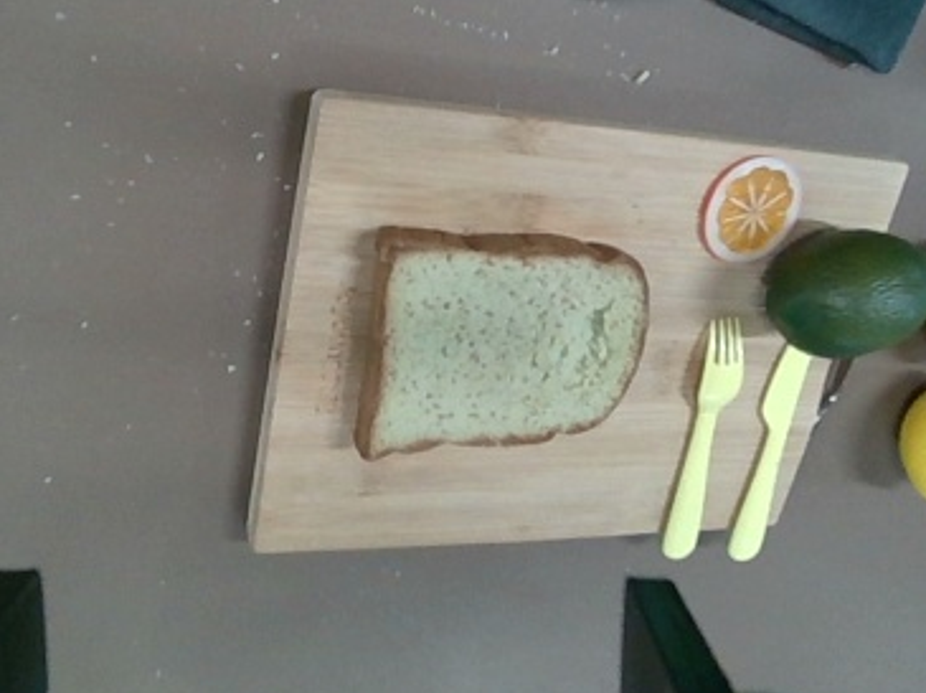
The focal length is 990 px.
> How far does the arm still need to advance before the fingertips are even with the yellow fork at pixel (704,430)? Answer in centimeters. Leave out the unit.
37.5
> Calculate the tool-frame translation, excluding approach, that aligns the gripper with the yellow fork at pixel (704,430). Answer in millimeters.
181 right, then 89 down
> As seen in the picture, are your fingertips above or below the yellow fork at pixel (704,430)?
below
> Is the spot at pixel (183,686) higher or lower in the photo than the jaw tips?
lower
